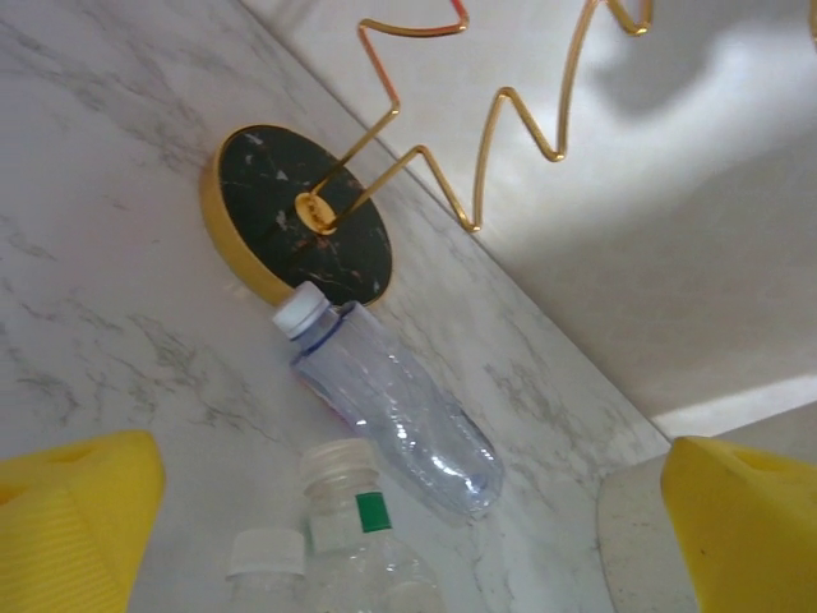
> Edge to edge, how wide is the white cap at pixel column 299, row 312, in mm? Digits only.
18
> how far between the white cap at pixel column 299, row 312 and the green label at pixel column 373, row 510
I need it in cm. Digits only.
11.2
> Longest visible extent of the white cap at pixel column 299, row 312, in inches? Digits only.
1.2
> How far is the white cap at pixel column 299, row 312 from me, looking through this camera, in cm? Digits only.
27.9
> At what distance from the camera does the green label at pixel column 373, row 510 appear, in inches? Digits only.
9.8
